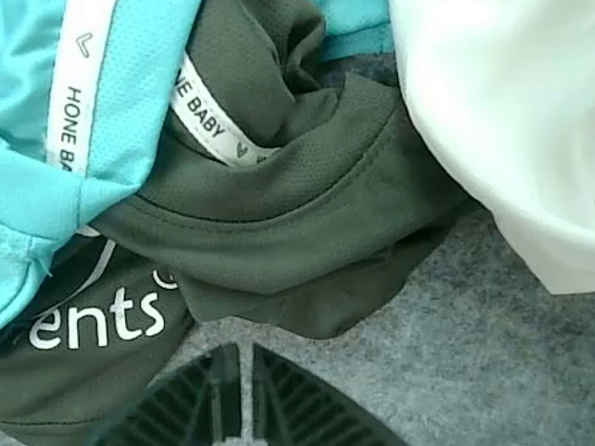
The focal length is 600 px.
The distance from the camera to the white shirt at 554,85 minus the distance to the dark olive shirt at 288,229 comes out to -2.7 cm.
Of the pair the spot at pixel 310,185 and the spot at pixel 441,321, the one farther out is the spot at pixel 441,321.
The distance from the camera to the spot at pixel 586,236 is 14.9 cm.
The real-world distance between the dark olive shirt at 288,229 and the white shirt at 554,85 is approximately 7.6 cm.
